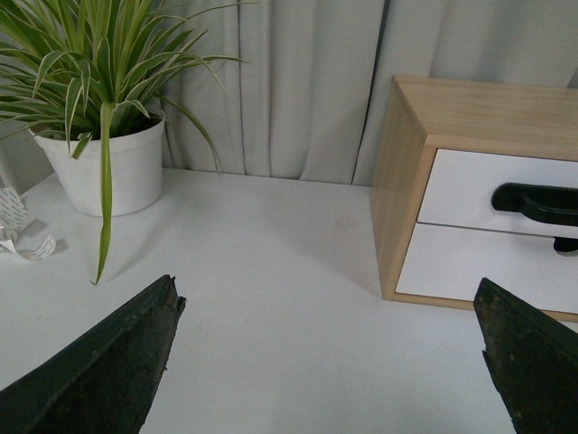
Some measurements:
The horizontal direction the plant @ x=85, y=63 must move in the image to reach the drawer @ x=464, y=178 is right.
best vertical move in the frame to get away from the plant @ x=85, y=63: down
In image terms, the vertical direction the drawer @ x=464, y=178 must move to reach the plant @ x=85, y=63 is up.
